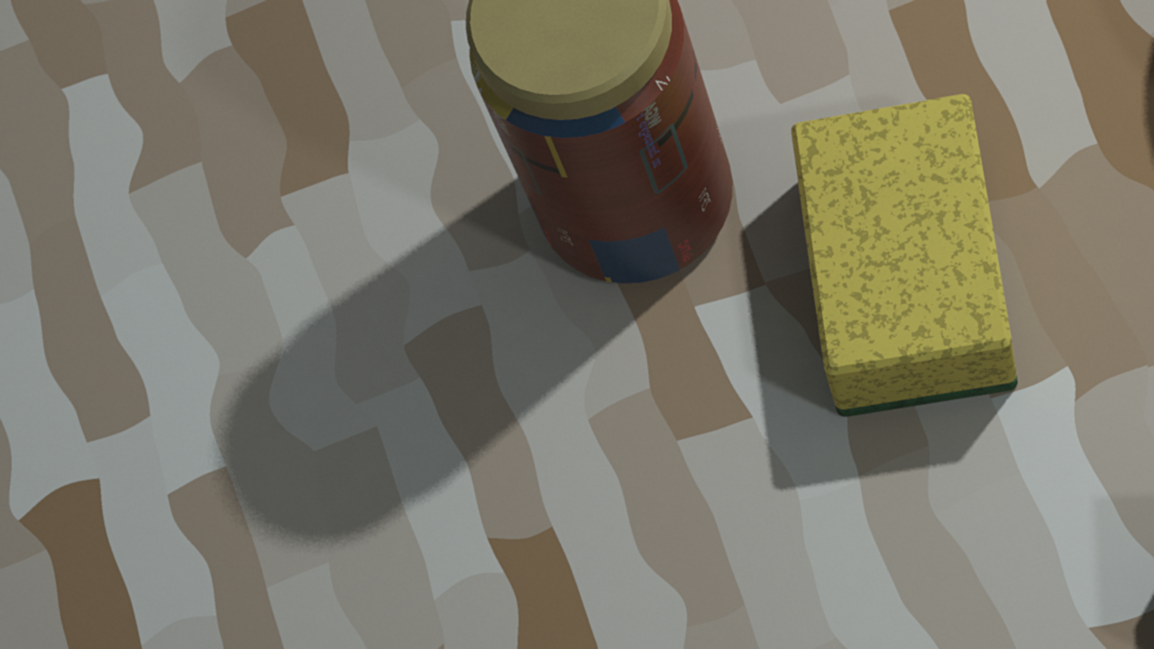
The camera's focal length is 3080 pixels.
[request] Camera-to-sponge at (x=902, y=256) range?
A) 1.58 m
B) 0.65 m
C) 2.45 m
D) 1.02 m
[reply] D
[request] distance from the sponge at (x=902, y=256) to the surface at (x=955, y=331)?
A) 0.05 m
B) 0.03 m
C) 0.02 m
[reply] B
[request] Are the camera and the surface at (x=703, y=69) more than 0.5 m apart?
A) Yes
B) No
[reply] A
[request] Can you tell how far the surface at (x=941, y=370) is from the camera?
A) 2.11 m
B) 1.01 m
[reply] B
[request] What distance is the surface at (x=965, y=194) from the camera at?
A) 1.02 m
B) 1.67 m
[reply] A
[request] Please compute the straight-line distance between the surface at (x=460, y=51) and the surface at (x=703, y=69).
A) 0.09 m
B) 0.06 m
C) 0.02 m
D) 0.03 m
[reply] A
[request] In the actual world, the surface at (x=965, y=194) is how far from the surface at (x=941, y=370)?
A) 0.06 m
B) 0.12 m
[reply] A
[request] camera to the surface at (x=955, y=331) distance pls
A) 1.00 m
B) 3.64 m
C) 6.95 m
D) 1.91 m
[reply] A
